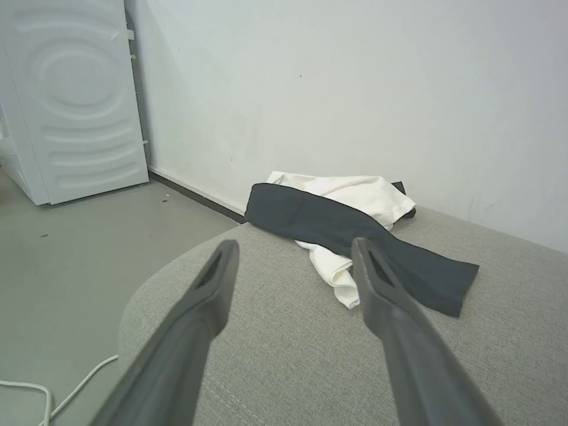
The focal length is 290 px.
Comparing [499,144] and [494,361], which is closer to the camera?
[494,361]

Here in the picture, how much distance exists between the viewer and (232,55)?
2.995 feet

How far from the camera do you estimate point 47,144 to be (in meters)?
1.13

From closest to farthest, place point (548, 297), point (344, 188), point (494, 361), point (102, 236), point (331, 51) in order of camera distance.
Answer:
point (494, 361) → point (548, 297) → point (344, 188) → point (331, 51) → point (102, 236)

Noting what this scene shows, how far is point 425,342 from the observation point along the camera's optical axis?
0.197 feet

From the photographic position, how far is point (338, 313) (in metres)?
0.29

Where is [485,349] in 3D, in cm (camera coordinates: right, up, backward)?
(17.5, -12.0, -24.1)

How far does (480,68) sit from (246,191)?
0.82 meters

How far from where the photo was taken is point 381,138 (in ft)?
2.32

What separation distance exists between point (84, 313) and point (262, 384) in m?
0.71

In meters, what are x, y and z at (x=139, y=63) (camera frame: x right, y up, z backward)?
(-0.614, 0.639, -1.254)

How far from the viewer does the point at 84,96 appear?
44.65 inches

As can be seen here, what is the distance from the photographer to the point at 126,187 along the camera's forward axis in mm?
1473

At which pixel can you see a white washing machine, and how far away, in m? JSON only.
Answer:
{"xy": [65, 100], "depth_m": 1.101}

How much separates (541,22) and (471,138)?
0.23 metres

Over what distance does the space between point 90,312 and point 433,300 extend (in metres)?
0.81

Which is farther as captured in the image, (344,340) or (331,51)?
(331,51)

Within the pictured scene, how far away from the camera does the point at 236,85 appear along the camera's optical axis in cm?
95.0
